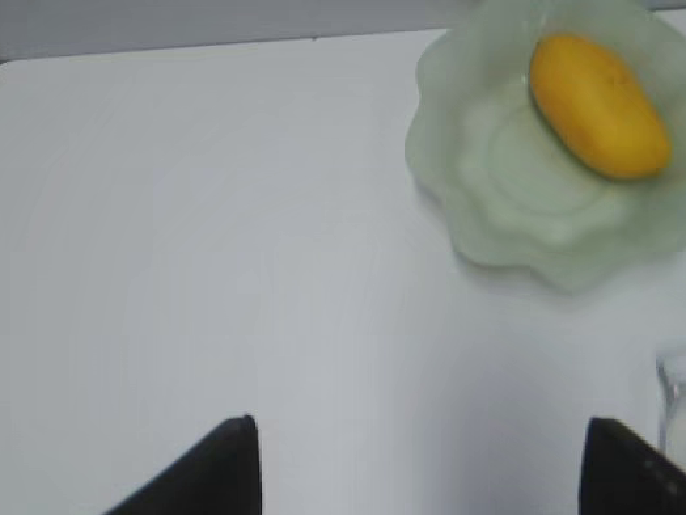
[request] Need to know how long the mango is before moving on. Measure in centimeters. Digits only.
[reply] 11.1
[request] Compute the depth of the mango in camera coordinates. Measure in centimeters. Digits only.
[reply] 42.3
